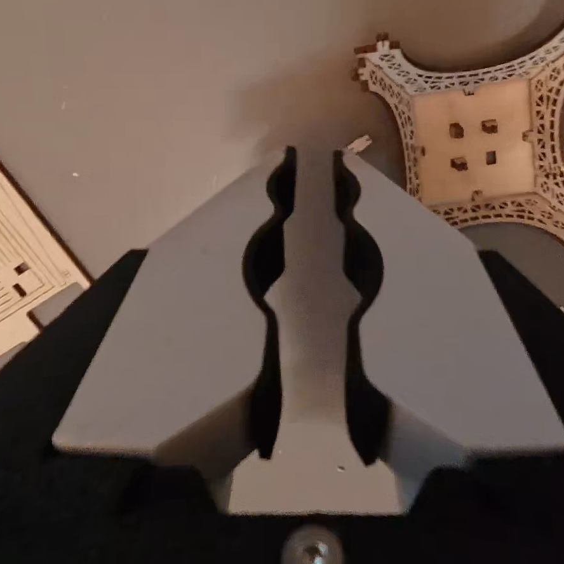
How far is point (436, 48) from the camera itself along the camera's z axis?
152mm

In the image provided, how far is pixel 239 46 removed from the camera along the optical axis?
0.518 feet

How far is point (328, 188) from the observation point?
174 millimetres

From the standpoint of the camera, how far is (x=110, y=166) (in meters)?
0.179

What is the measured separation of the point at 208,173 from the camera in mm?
176

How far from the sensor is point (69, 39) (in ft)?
0.533

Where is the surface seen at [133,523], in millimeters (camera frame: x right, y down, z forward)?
(-16, 25, 60)

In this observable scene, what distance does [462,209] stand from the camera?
0.542ft

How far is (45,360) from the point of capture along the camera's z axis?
0.080m

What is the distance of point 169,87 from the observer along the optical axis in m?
0.166

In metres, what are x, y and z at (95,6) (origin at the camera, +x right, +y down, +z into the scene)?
(-0.060, -0.090, 0.157)

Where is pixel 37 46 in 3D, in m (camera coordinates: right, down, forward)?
(-0.080, -0.079, 0.164)
